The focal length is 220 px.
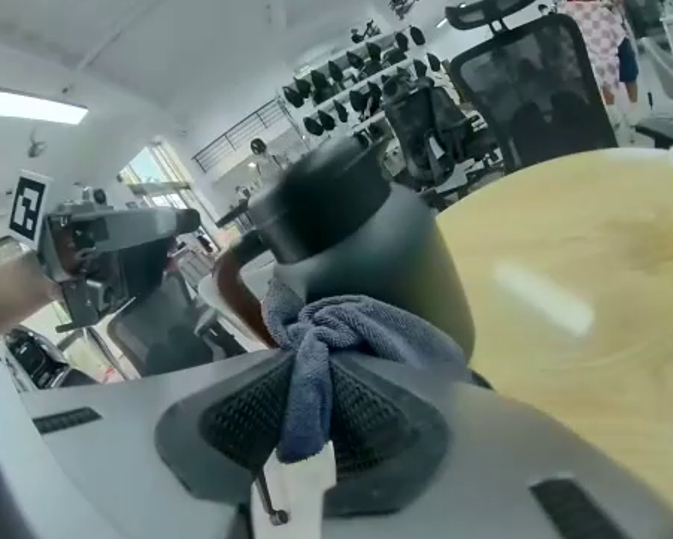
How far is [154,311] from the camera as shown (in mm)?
951

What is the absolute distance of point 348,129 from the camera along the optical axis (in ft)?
7.559

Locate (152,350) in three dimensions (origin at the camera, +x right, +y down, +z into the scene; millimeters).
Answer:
(-908, 444, 914)

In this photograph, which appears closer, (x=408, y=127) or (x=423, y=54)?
(x=408, y=127)

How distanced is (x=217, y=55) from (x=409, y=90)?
262.3 cm

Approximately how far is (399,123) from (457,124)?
0.477 metres

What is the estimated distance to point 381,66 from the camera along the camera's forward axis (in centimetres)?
205.5

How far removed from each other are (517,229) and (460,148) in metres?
1.669

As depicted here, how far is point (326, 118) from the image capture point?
7.028 ft

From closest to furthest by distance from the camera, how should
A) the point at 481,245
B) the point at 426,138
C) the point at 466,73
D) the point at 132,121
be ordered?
the point at 481,245 < the point at 466,73 < the point at 426,138 < the point at 132,121

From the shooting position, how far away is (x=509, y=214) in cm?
30.4

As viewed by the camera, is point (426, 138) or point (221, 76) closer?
point (426, 138)

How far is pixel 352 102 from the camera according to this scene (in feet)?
7.043

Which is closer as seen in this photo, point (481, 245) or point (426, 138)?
point (481, 245)

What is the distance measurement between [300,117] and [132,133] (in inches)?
93.50

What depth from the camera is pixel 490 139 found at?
4.564ft

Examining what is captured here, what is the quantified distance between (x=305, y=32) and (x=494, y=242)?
4060 millimetres

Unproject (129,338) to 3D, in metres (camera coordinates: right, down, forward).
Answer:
(-1.055, 0.401, 0.884)

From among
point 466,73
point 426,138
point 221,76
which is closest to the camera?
point 466,73

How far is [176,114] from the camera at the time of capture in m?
2.444

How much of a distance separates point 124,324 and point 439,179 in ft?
7.337

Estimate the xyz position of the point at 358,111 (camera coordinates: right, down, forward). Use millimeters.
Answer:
(302, -1819, 2228)

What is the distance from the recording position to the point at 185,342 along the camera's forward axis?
974 mm
